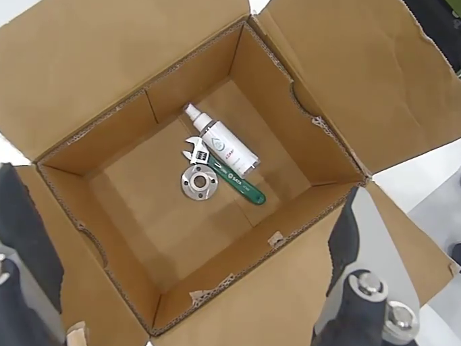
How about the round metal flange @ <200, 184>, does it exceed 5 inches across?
No
